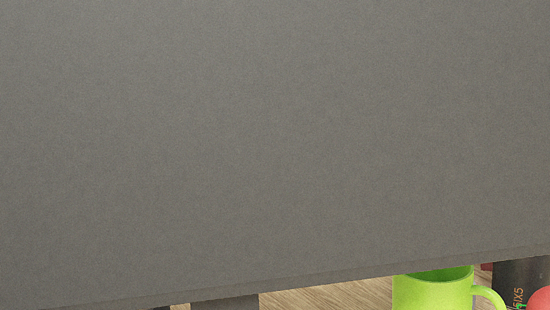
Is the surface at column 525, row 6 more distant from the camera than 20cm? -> yes
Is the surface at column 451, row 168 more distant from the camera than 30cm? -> yes
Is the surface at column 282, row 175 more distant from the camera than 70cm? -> no
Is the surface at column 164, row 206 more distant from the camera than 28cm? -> yes
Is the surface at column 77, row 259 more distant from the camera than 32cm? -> yes
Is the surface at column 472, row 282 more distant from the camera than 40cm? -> yes
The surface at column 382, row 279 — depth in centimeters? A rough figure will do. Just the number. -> 80
